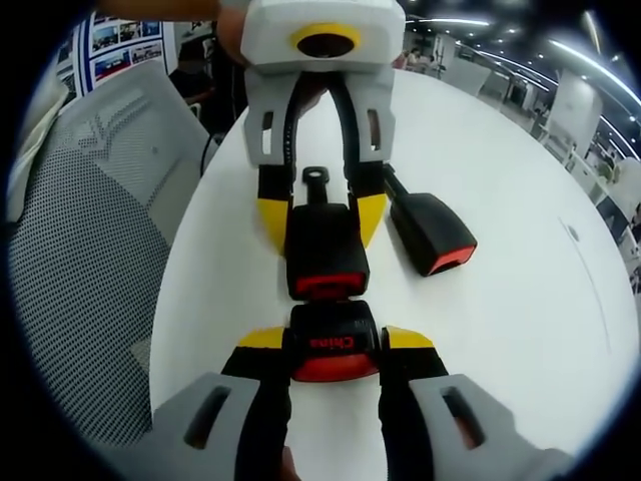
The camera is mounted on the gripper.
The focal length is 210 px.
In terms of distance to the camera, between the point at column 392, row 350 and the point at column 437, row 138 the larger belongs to the point at column 437, row 138.
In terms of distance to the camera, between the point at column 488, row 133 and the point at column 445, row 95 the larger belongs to the point at column 445, row 95.
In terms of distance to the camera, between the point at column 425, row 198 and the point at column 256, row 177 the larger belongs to the point at column 256, row 177.
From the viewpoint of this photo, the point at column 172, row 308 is 126 mm away.
